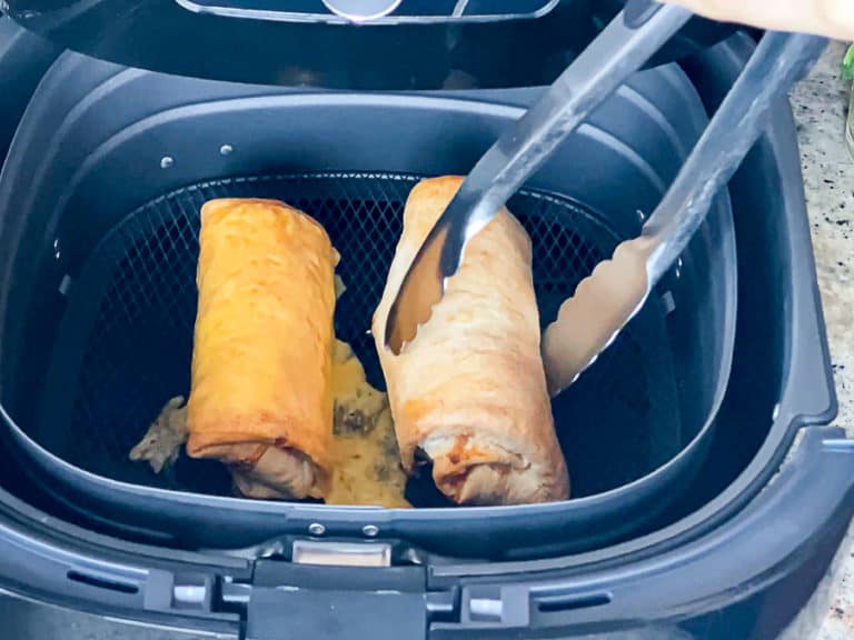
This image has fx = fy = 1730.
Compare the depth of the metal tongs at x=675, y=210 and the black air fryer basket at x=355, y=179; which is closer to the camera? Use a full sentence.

When the metal tongs at x=675, y=210 and the black air fryer basket at x=355, y=179 are compared by distance to the camera, the closer is the metal tongs.

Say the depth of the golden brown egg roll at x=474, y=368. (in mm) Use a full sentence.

The z-distance from the camera to the golden brown egg roll at x=474, y=368 is 503mm.

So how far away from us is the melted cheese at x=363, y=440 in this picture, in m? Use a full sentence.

From the viewpoint of this photo, the melted cheese at x=363, y=440 is 0.539m away.

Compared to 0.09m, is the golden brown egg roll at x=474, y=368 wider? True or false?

false

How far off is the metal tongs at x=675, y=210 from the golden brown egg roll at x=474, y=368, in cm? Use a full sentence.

The actual distance between the golden brown egg roll at x=474, y=368 and the metal tongs at x=675, y=210 is close to 7.6cm.

